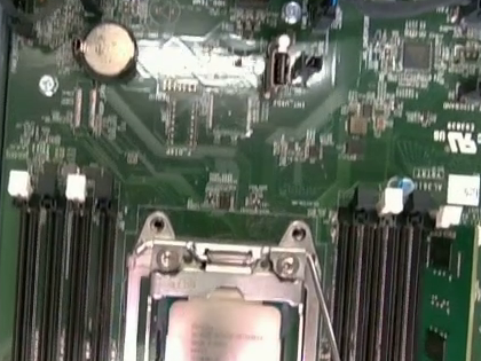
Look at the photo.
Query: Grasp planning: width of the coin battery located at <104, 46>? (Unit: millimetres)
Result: 22 millimetres.
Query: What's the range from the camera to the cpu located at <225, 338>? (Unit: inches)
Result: 6.7 inches.
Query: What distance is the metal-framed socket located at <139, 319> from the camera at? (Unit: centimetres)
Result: 17.7 centimetres.
